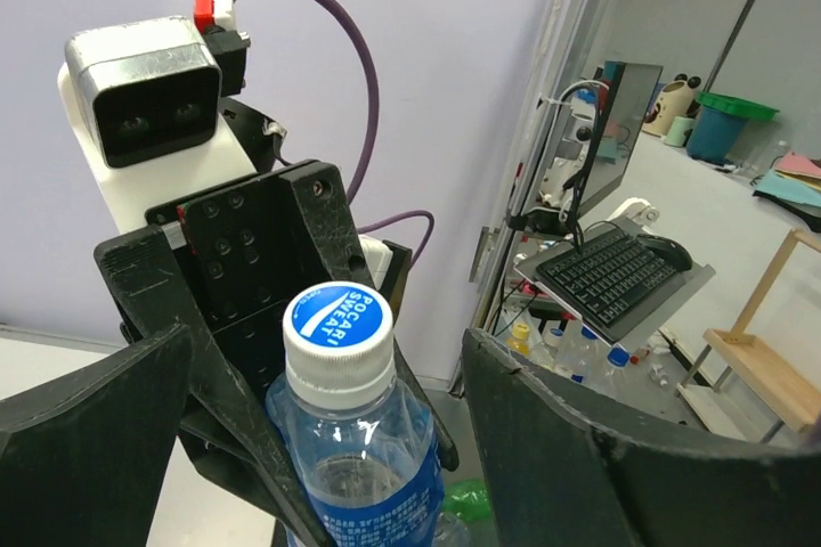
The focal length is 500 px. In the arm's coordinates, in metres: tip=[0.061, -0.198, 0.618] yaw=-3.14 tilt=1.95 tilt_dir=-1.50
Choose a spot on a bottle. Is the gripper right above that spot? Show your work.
Bottle: pixel (354, 422)
Spot straight below the gripper: (325, 335)
Error right in the picture ≈ 0.010 m
Error up in the picture ≈ -0.026 m
Picture right, in the arm's axes = (cos(yaw), sin(yaw)) = (cos(-3.14), sin(-3.14)) = (-1.000, -0.002)
Picture up, in the arm's axes = (-sin(yaw), cos(yaw)) = (0.002, -1.000)
Move = error right × picture right + error up × picture up = 0.010 × (-1.000, -0.002) + (-0.026) × (0.002, -1.000) = (-0.010, 0.026) m
New position = tip + move = (0.061, -0.198) + (-0.010, 0.026) = (0.051, -0.172) m
Distance to move = √((-0.010)² + 0.026²) = 0.028 m
Lined up (within 0.02 m)? 0.028 ≥ 0.02, so no
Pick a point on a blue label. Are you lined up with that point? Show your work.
Blue label: pixel (336, 313)
Spot straight below the gripper: (325, 335)
Error right in the picture ≈ 0.001 m
Error up in the picture ≈ -0.013 m (as if seen from straight overhead; perspective puts the point's pixel above the landing spot)
Picture right, in the arm's axes = (cos(yaw), sin(yaw)) = (cos(-3.14), sin(-3.14)) = (-1.000, -0.002)
Picture up, in the arm's axes = (-sin(yaw), cos(yaw)) = (0.002, -1.000)
Move = error right × picture right + error up × picture up = 0.001 × (-1.000, -0.002) + (-0.013) × (0.002, -1.000) = (-0.001, 0.013) m
New position = tip + move = (0.061, -0.198) + (-0.001, 0.013) = (0.060, -0.185) m
Distance to move = √((-0.001)² + 0.013²) = 0.013 m
Lined up (within 0.02 m)? 0.013 < 0.02, so yes
